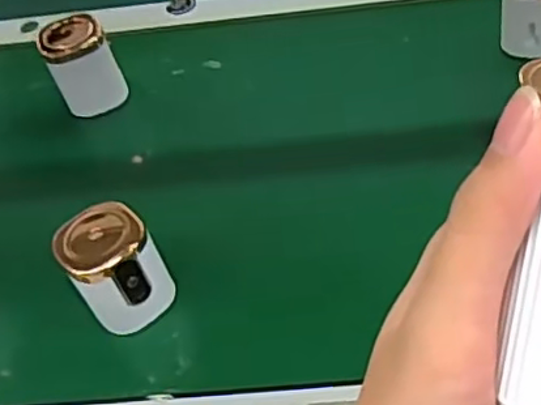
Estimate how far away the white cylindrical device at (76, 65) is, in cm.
66.4
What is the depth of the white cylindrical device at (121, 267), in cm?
49.5
